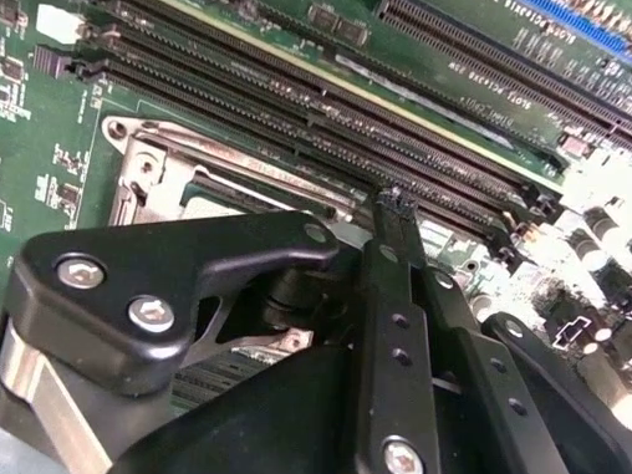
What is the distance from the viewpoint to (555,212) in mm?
143

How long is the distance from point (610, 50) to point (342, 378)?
4.79 inches

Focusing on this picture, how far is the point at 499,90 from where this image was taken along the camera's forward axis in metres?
0.14

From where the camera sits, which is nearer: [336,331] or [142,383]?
[142,383]

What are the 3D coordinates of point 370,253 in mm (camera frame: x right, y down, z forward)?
(13, 4, 119)

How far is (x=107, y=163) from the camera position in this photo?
165 mm

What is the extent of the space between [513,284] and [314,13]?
0.375 ft

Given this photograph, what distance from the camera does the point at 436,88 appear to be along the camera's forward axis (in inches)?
5.69

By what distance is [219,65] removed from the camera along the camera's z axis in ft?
0.47

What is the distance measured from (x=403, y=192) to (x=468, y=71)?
4.0 cm

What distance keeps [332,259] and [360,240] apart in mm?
19

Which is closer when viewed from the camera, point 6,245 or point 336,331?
point 336,331

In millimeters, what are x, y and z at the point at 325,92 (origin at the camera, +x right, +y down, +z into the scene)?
(3, -41, 143)

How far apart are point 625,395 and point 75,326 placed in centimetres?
17.6

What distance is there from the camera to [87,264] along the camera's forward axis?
0.08 meters

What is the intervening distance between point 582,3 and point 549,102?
0.137 ft

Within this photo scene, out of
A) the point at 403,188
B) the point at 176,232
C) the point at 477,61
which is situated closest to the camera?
the point at 176,232

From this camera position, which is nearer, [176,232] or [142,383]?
[142,383]

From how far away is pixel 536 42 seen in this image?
136mm

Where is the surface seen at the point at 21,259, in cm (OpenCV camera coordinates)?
(-4.2, 0.3, 7.2)

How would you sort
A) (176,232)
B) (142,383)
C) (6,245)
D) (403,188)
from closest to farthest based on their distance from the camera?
(142,383)
(176,232)
(403,188)
(6,245)

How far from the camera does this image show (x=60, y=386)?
0.07m

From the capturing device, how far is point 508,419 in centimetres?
7.5
